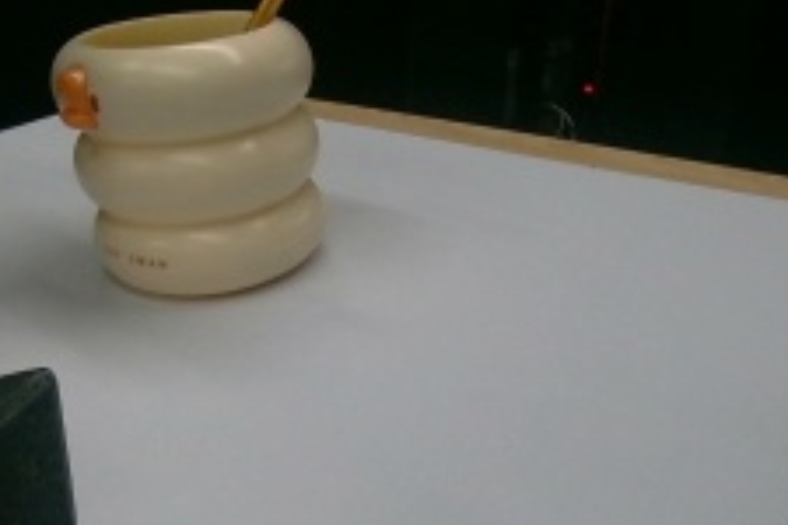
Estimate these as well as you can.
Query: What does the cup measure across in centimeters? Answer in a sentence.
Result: I'd estimate 9.5 centimeters.
